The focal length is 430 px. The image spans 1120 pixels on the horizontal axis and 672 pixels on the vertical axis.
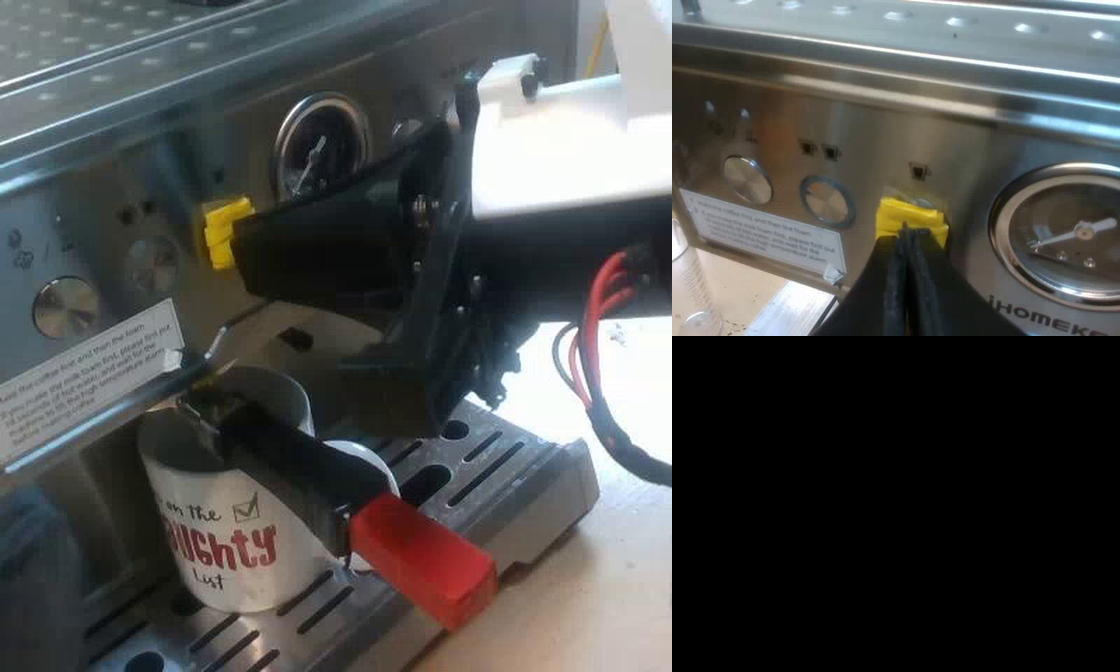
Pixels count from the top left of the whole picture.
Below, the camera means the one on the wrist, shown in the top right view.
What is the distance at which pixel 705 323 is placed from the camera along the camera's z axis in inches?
15.81

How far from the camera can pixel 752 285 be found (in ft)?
1.48
